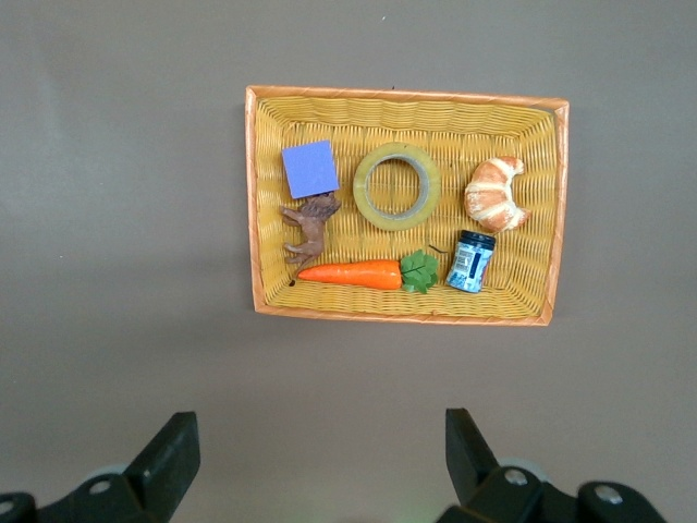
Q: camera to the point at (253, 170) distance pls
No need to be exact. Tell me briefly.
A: Roughly 51 cm.
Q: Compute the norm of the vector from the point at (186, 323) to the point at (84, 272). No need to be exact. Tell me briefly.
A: Roughly 16 cm.
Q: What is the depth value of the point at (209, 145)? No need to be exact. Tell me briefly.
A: Approximately 58 cm.
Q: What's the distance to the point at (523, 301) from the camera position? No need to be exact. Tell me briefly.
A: Somewhere near 58 cm.
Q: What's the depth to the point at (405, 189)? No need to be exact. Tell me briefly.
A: I'd estimate 58 cm.
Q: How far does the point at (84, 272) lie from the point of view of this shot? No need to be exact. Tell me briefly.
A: 60 cm, roughly.
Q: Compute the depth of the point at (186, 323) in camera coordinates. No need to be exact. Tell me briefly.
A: Depth: 62 cm.
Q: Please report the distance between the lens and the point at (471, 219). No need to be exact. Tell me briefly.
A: Its depth is about 59 cm.
